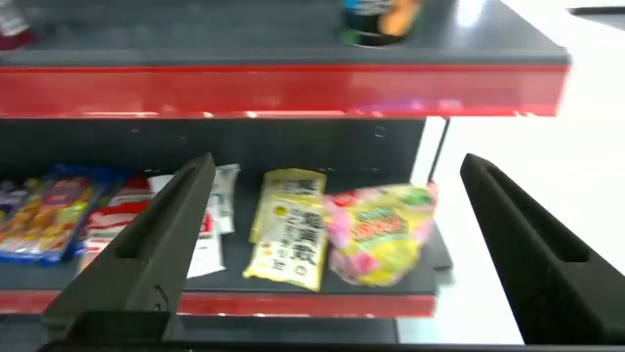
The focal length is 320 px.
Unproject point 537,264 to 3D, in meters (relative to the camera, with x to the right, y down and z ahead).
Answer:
(0.058, 0.023, 0.083)

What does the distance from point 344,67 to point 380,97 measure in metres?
0.04

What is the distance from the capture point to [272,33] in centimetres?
28.6

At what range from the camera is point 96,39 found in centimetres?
28.7

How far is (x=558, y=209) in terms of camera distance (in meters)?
1.32

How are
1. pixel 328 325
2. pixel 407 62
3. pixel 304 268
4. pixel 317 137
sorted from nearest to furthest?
pixel 407 62, pixel 304 268, pixel 317 137, pixel 328 325

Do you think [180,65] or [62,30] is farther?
[62,30]

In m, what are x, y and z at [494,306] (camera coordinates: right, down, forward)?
(0.597, 0.426, 1.050)

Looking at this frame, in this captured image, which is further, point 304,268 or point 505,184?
point 304,268

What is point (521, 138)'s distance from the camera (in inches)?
62.04

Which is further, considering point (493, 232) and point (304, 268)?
point (304, 268)

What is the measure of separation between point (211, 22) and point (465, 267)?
115.0 cm

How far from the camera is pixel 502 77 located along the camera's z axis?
24.7 centimetres

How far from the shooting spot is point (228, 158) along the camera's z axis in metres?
0.75

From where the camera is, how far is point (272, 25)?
0.30 m

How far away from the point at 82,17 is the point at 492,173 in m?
0.41

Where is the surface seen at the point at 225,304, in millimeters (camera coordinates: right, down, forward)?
(-153, 228, 571)

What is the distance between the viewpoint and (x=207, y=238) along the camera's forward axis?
606 millimetres

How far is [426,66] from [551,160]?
5.298ft

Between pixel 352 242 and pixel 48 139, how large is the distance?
731 mm

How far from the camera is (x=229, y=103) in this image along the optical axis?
0.25 metres

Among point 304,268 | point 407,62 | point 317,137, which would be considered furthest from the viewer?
point 317,137

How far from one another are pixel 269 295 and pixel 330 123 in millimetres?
360
